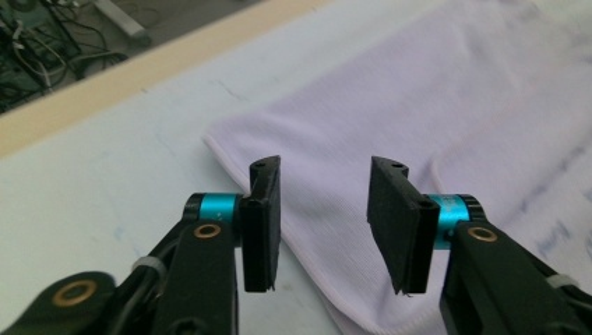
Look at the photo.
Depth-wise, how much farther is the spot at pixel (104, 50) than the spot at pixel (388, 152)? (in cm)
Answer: About 104.7 cm further away.
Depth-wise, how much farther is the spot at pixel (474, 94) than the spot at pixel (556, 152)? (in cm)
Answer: About 3.4 cm further away.
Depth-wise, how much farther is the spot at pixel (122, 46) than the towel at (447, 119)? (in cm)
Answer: About 104.4 cm further away.
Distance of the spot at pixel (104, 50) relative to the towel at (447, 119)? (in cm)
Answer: Straight line: 146.2 cm.
